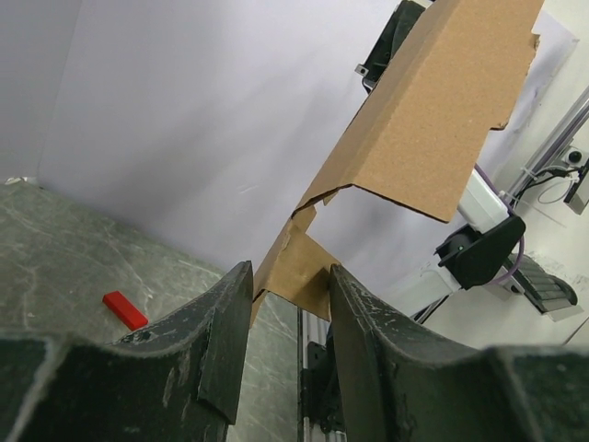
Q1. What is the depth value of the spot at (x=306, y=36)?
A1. 29.5 inches or so.

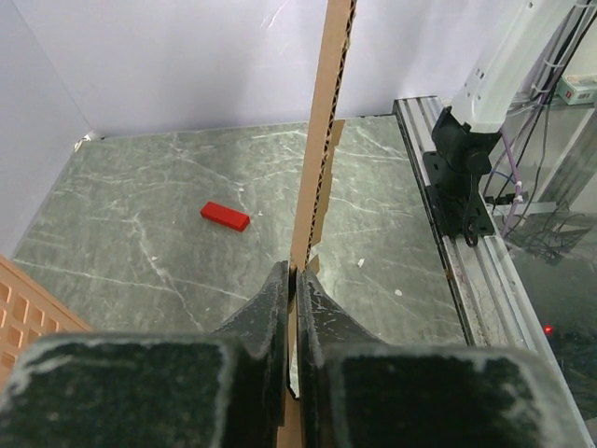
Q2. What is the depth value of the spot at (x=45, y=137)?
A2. 28.4 inches or so.

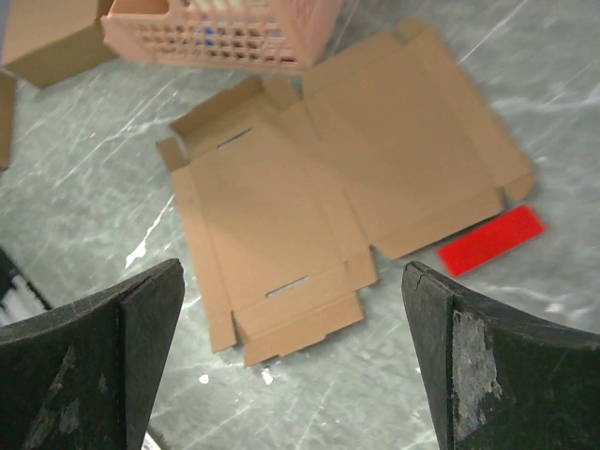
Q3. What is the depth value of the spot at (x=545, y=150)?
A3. 13.3 inches or so.

